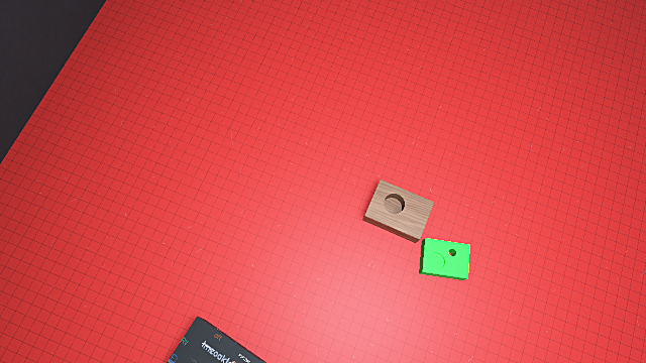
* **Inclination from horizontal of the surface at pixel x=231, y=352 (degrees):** 23
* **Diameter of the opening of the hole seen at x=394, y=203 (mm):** 29
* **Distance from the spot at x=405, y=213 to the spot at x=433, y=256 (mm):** 68
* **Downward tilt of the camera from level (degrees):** 72
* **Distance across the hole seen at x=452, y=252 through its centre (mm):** 10
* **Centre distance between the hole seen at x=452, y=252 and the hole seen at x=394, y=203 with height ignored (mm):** 100
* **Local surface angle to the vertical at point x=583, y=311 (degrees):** 90
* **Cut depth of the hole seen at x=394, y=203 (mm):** 21
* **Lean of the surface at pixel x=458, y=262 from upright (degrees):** 90
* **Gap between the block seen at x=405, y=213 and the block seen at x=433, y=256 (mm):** 6
